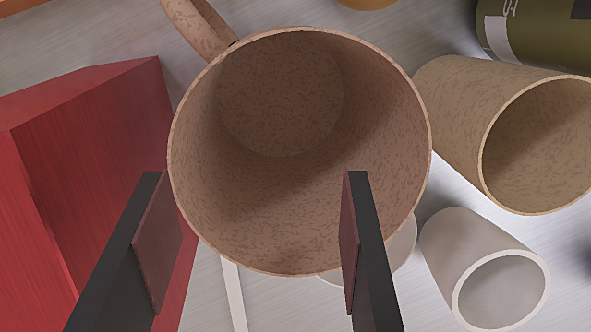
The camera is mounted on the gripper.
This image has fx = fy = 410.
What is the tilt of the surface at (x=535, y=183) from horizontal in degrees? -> 89 degrees
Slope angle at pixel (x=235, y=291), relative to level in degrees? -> 0 degrees
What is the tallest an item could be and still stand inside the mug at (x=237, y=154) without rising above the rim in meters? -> 0.121 m
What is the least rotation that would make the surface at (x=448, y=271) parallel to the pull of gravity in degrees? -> 3 degrees
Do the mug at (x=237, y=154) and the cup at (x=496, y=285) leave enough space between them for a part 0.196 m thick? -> no
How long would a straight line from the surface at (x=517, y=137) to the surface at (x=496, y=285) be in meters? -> 0.109 m
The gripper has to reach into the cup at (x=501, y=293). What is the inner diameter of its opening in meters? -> 0.055 m
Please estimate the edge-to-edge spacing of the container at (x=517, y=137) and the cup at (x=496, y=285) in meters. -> 0.043 m
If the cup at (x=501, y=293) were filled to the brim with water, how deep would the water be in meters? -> 0.065 m
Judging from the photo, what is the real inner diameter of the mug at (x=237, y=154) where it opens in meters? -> 0.091 m
